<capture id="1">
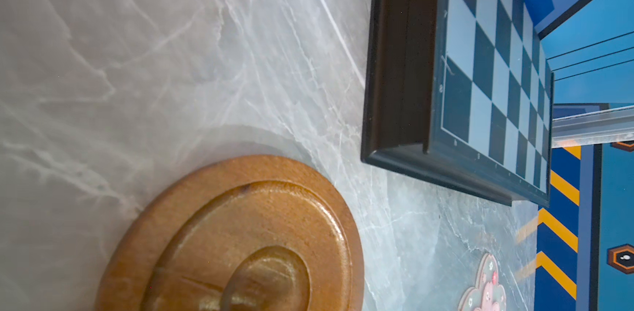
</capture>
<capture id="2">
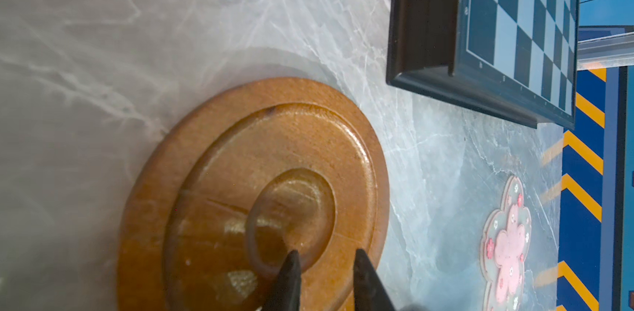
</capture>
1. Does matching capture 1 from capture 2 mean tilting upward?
yes
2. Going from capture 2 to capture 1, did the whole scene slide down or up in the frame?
down
